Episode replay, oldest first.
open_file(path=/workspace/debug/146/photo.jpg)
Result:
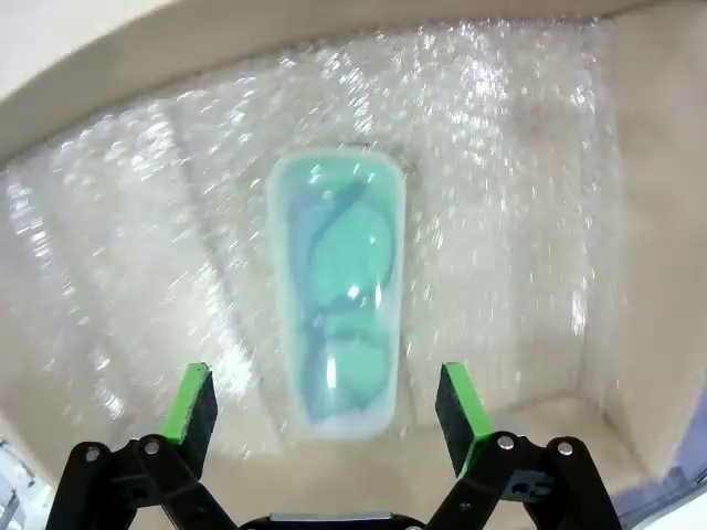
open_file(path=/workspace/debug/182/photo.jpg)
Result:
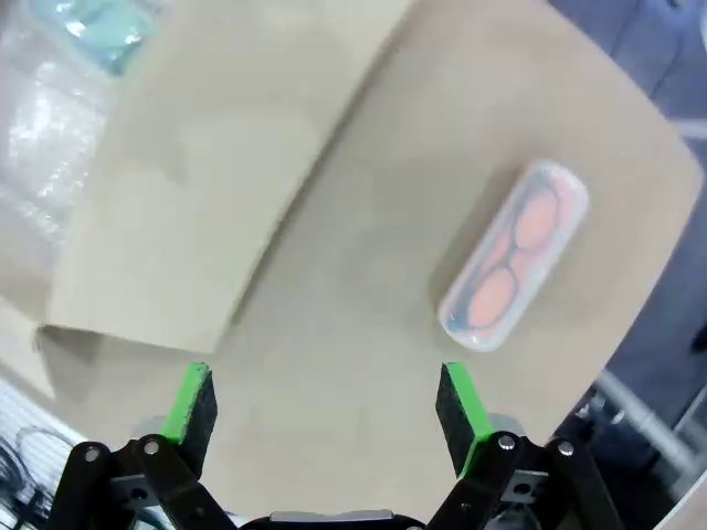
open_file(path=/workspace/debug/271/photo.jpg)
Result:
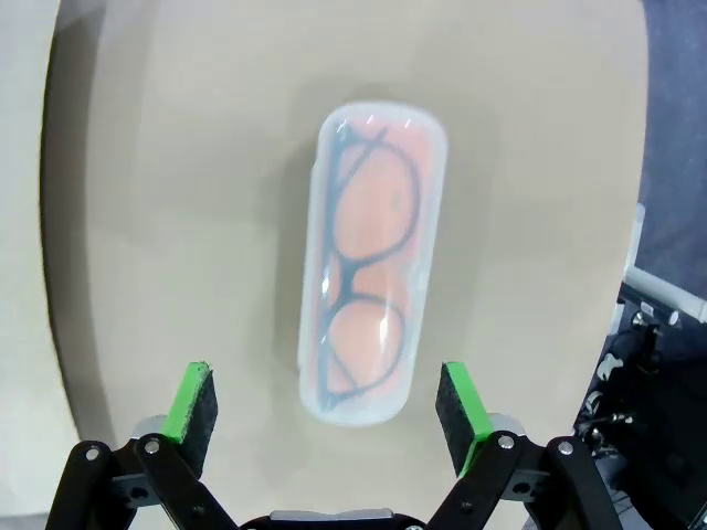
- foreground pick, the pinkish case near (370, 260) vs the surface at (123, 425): the pinkish case near (370, 260)
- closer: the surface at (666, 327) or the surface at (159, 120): the surface at (159, 120)
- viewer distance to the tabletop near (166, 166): 7.5 in
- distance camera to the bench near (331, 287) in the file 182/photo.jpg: 12.5 in
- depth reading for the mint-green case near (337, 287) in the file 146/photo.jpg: 7.5 in
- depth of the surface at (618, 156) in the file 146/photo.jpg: 6.8 in
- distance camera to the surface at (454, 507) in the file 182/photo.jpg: 2.9 in
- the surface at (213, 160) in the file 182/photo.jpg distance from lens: 8.6 in
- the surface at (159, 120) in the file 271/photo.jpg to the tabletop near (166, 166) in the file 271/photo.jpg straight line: 1.0 in
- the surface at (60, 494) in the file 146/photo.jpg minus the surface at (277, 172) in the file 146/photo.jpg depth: -4.7 in
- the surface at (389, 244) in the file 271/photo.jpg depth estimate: 7.6 in
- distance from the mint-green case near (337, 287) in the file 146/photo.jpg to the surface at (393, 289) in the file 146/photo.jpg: 1.2 in
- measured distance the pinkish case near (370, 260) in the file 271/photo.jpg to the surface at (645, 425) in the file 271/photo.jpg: 56.2 in
